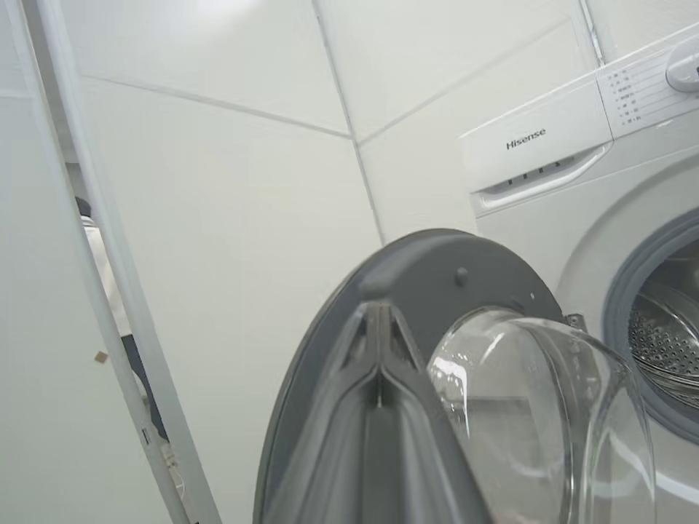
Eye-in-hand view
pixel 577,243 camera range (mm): 456
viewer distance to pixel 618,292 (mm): 434
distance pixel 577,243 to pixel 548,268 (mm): 52
